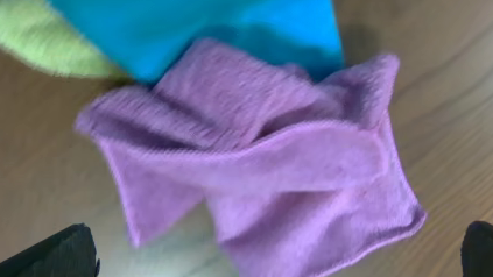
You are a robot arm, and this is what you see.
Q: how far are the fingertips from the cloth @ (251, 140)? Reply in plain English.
98 mm.
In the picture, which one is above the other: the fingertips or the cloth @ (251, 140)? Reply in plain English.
The cloth @ (251, 140) appears above the fingertips in the picture.
